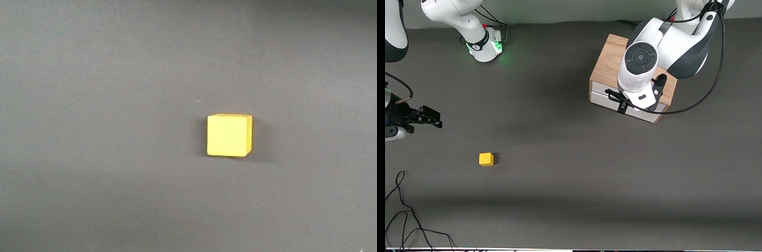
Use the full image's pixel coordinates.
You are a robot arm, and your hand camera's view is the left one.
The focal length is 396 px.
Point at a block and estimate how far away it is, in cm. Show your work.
Pixel: (229, 135)
Edges: (229, 113), (229, 156)
Size in pixels = 156 - 113 = 43 px
Real size ~ 5.3 cm
Depth = focal length * real size / size in pixels = 396 * 5.3 / 43 = 48.8 cm
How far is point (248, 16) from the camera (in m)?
0.521
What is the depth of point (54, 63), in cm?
54.6
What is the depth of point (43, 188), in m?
0.570
